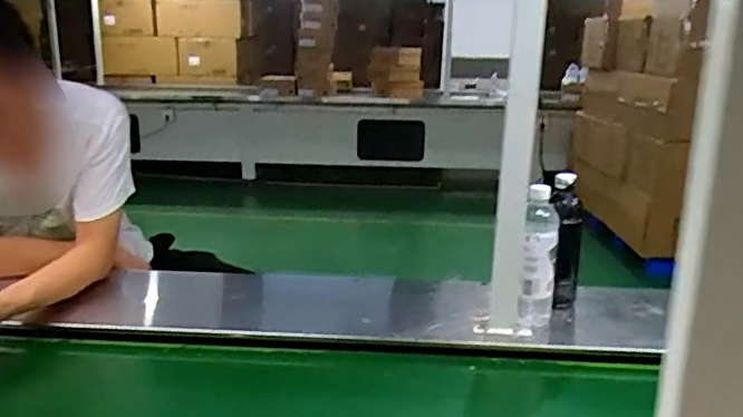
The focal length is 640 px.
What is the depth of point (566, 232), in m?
1.006
